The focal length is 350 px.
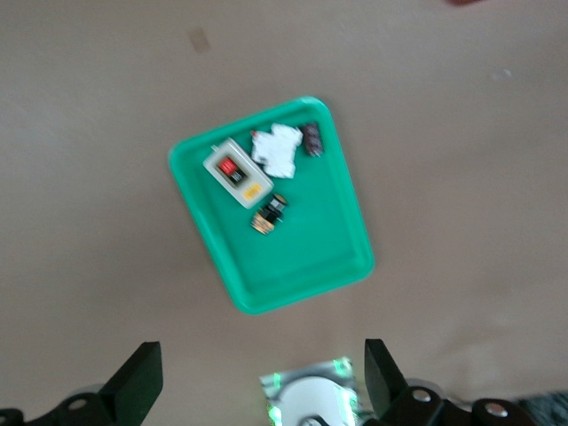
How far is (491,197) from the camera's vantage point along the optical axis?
2.006 ft

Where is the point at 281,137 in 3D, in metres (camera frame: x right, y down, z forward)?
(-0.008, -0.122, 0.527)

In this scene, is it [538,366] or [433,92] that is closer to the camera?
[433,92]

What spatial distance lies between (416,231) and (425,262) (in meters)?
0.069

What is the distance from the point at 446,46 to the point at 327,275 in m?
0.422

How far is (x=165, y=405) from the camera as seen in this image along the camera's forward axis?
0.725 meters

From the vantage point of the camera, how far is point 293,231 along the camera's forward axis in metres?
0.608

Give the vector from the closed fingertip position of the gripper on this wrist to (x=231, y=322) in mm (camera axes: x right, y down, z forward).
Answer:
(-98, 143, 502)

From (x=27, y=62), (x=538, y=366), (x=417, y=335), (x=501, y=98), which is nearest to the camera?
(x=27, y=62)

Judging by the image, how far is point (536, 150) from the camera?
58.7 cm

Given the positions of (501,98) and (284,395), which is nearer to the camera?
(501,98)

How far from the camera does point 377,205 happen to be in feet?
1.980

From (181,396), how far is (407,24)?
80.7cm

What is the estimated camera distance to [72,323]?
0.647 m

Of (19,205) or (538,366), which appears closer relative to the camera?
(19,205)

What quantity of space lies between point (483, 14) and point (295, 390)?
74.1cm

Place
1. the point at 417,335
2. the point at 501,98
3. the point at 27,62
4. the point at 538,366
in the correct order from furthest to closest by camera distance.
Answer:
the point at 538,366 → the point at 417,335 → the point at 501,98 → the point at 27,62

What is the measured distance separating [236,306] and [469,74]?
1.802 feet

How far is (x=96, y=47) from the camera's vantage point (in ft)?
1.634

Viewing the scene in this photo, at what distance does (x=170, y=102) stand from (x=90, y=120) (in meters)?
0.129

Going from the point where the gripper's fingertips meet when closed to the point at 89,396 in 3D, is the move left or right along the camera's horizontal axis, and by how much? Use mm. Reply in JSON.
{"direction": "left", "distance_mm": 52}

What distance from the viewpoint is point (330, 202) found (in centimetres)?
59.5

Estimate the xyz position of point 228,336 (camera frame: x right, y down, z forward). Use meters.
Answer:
(-0.115, 0.237, 0.677)

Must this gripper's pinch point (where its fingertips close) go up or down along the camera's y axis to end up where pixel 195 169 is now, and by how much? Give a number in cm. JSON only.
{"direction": "up", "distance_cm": 13.9}

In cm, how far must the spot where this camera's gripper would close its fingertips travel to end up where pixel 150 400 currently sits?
5.3

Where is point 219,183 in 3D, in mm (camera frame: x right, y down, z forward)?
(-111, -56, 572)

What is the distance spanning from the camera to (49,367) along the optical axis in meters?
0.676
